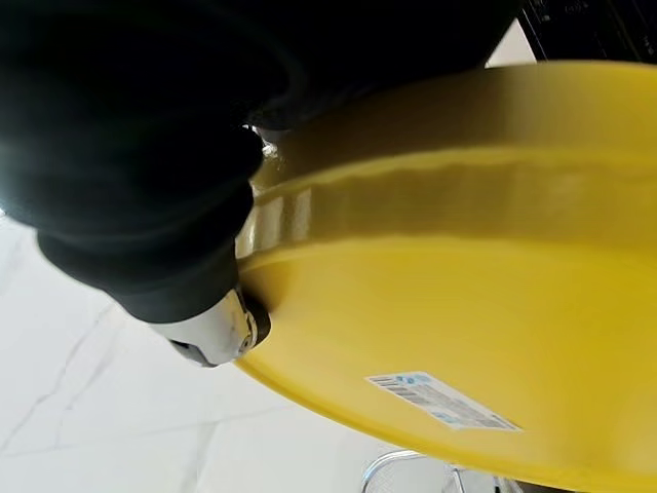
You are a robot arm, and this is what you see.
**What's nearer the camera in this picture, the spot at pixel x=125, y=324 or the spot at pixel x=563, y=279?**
The spot at pixel x=563, y=279 is closest.

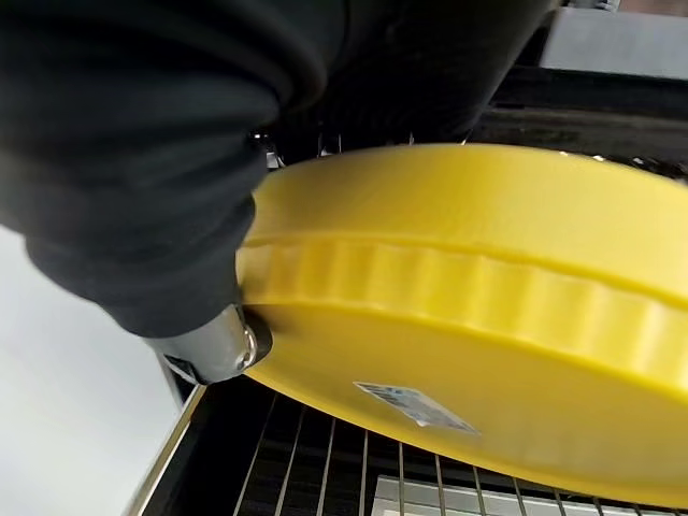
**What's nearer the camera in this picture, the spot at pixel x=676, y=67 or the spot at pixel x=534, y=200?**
The spot at pixel x=534, y=200 is closest.

